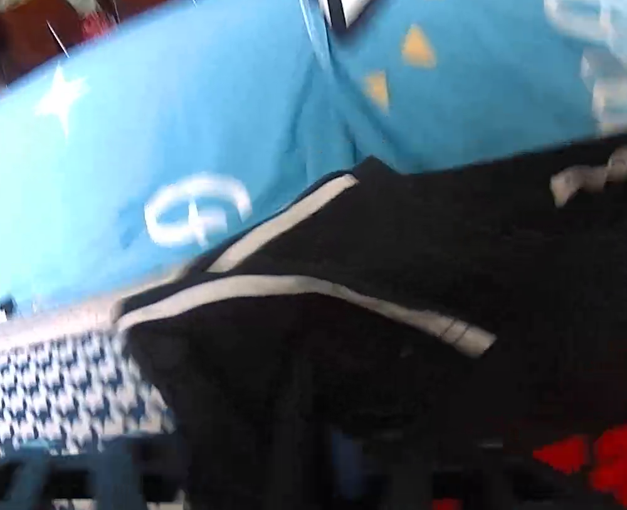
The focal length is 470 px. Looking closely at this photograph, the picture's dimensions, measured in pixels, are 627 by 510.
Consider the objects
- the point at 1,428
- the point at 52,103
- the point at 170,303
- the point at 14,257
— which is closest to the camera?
the point at 170,303

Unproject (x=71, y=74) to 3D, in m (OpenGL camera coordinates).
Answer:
(-0.167, 0.134, -0.284)

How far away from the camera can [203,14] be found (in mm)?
261

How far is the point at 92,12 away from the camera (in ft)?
4.182

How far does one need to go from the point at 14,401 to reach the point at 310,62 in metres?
0.293

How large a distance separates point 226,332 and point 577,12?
0.272m

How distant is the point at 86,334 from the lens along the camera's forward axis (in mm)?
301

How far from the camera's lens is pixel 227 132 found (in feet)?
0.904

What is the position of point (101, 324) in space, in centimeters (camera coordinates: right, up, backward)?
(-14.6, -4.7, -29.8)

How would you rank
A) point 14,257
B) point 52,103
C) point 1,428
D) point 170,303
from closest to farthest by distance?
point 170,303
point 1,428
point 52,103
point 14,257

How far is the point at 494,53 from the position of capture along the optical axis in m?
0.241

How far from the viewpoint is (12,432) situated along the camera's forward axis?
239 millimetres

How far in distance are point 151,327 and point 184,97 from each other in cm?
18.5

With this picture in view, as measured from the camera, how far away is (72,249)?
0.317 meters

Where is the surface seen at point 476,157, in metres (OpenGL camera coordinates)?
(0.097, 0.059, -0.262)

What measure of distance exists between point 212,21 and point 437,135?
151 millimetres

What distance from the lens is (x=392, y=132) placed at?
0.860ft

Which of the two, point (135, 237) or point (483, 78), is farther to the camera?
point (135, 237)

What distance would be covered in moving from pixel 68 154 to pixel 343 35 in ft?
0.660

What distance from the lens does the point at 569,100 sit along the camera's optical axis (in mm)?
243

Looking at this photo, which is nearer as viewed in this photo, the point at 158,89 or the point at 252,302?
the point at 252,302

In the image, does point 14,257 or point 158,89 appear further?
point 14,257

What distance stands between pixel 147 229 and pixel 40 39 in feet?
4.456
